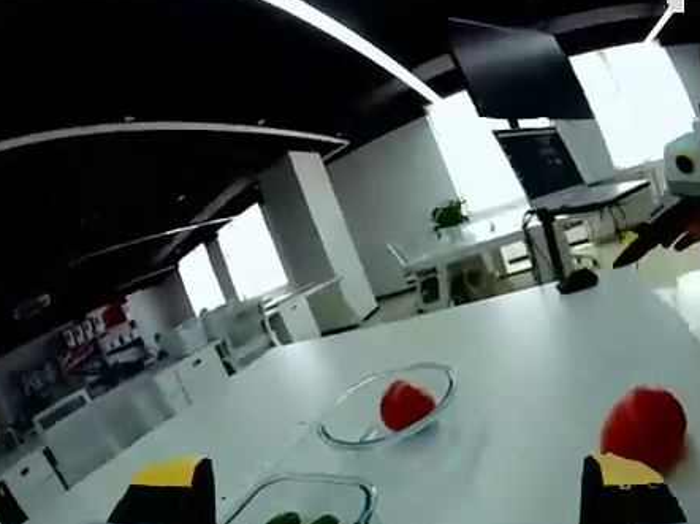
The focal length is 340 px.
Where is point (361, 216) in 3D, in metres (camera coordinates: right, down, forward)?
(0.180, -0.730, 5.294)

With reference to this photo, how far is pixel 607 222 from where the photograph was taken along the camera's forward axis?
344.4 centimetres

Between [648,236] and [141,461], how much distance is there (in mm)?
999

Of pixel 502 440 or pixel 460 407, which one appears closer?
pixel 502 440

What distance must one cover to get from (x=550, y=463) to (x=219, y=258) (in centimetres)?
618.8

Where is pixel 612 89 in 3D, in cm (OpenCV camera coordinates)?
(346.7, -258.5, 311.9)

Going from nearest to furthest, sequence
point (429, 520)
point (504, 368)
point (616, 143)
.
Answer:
point (429, 520) → point (504, 368) → point (616, 143)

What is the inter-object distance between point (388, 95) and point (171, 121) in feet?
9.070

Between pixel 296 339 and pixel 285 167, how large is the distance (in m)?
2.406

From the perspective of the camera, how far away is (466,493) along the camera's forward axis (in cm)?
23.6

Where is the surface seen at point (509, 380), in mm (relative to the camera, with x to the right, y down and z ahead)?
(214, 159, 395)

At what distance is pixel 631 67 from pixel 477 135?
272.6 centimetres

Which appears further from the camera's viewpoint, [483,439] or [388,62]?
[388,62]

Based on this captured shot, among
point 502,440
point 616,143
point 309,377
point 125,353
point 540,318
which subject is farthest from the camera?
point 125,353

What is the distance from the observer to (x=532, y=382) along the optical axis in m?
0.362

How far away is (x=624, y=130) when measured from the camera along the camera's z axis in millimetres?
3170

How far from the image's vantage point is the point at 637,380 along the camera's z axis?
0.250 metres

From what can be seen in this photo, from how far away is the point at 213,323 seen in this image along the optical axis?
251.5 centimetres

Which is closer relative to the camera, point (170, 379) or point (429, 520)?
point (429, 520)

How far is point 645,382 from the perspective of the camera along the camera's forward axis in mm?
239

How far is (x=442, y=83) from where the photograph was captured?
3997 millimetres

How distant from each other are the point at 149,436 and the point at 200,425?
22.5 centimetres

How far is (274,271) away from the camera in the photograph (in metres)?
5.467
